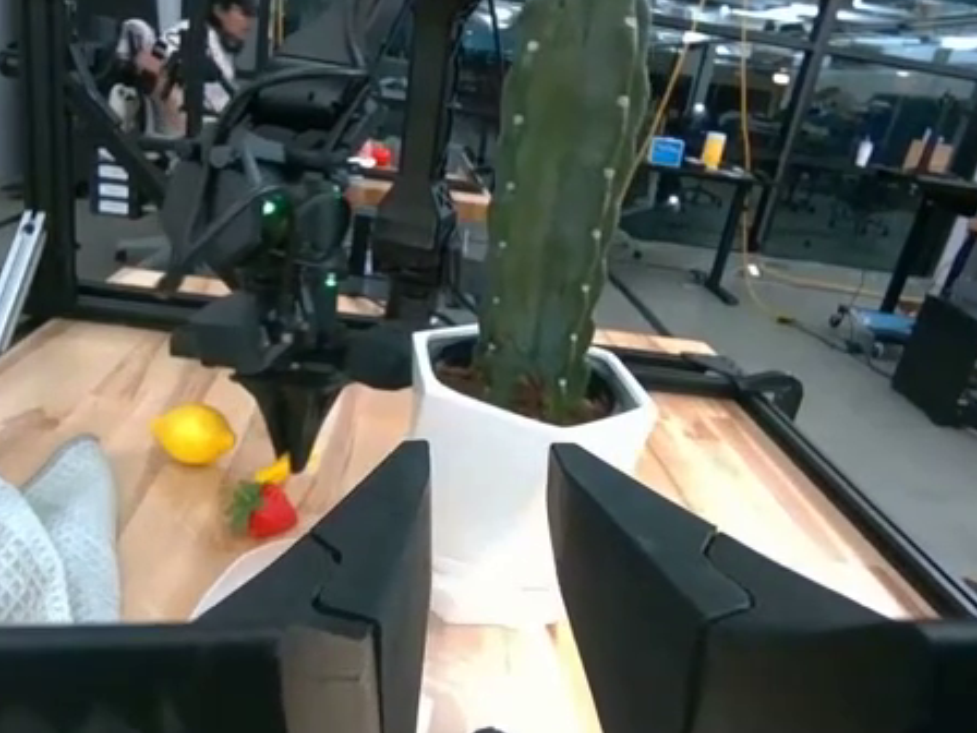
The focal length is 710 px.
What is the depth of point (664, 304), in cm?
425.8
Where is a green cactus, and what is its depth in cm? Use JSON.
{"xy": [576, 94], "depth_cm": 32.8}
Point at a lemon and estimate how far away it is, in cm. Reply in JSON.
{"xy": [193, 430], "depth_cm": 49.9}
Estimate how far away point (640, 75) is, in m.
0.321
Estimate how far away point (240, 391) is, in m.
0.631
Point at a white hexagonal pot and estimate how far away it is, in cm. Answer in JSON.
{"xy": [489, 443], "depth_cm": 36.1}
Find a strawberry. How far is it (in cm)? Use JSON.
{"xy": [260, 507], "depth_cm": 44.3}
